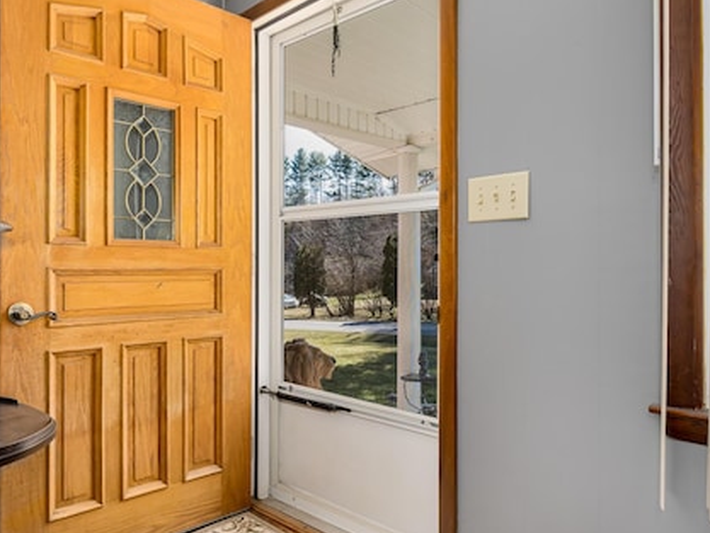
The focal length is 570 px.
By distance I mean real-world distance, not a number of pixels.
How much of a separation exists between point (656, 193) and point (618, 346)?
0.36 m

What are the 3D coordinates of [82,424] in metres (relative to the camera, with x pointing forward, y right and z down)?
(1.83, -0.92, 0.53)

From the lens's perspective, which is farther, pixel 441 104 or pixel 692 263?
pixel 441 104

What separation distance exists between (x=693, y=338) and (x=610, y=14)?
0.77m

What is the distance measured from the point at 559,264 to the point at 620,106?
399mm

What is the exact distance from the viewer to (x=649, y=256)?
4.44 ft

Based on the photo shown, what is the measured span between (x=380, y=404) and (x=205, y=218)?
38.6 inches

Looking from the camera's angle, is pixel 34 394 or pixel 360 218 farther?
pixel 360 218

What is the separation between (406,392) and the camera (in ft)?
6.78

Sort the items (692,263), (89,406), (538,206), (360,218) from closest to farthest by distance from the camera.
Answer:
1. (692,263)
2. (538,206)
3. (89,406)
4. (360,218)

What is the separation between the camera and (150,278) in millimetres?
2004

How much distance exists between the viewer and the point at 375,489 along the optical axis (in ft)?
6.92

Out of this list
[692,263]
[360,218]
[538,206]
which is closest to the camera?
[692,263]

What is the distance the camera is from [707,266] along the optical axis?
1281 millimetres

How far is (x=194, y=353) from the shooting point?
2145mm

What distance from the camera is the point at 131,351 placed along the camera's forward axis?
77.2 inches

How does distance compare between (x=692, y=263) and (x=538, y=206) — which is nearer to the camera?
(x=692, y=263)

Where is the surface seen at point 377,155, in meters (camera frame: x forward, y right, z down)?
(2.12, 0.08, -0.41)

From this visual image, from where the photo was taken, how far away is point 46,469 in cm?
173

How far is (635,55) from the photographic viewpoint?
1376 mm

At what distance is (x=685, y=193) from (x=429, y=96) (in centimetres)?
93

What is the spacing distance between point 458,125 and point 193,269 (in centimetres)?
111

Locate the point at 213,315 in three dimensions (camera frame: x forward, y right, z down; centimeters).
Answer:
(220, -56, 20)
